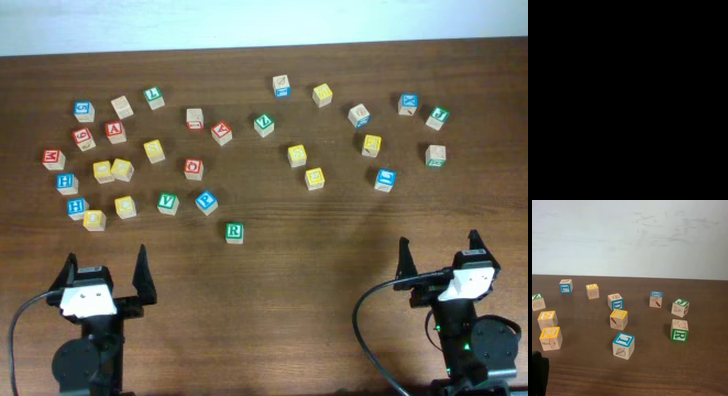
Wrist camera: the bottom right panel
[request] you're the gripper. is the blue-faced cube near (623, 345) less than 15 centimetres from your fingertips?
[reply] no
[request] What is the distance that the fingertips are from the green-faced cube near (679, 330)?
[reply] 265 millimetres
